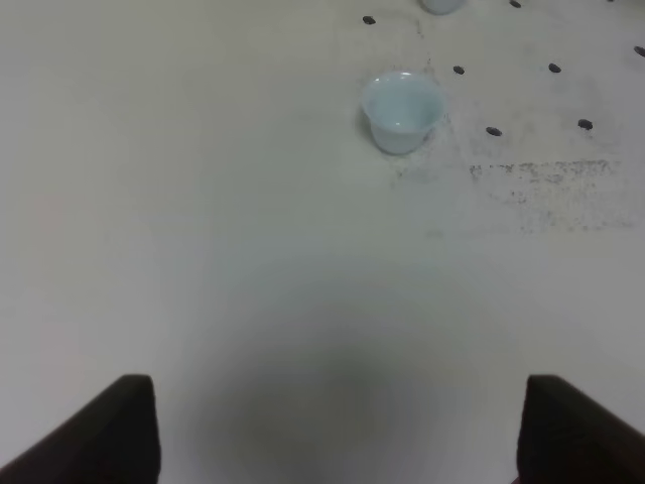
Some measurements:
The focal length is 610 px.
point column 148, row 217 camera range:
413 millimetres
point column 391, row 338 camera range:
370 millimetres
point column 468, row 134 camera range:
460 millimetres
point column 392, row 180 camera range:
435 millimetres
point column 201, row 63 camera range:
497 millimetres
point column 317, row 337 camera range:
369 millimetres
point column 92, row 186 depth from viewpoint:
426 millimetres
